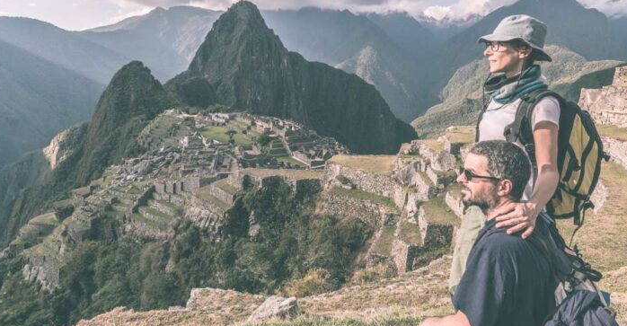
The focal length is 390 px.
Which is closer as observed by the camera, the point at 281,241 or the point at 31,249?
the point at 281,241

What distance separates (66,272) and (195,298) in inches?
850

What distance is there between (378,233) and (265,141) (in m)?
29.4

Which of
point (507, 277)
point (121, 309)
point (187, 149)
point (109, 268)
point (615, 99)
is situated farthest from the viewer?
point (187, 149)

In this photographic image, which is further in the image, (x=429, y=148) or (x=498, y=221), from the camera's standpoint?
(x=429, y=148)

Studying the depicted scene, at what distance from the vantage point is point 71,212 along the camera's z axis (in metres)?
39.0

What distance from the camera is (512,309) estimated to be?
242 centimetres

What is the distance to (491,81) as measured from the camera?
11.9 ft

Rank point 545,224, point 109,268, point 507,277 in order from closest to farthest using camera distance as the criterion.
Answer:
point 507,277 → point 545,224 → point 109,268

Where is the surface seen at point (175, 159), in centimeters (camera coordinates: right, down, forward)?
(-1425, -36, 4057)

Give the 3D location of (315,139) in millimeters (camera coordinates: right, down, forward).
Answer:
(268, -2854, 47969)

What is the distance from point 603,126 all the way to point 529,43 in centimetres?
1828

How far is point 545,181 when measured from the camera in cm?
283

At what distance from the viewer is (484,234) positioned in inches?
101

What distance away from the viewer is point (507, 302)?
2378mm

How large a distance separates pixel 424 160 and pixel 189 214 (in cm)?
1427

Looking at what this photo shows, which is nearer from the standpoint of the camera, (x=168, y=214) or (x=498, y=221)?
(x=498, y=221)

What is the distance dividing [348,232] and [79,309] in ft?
59.8

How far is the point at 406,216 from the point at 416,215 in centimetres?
65

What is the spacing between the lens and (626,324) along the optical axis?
5.29 metres

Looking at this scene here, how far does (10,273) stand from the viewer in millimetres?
32633

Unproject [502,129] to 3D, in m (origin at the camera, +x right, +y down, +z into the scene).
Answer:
(1.65, -0.29, 3.40)

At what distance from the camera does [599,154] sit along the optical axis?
332 cm
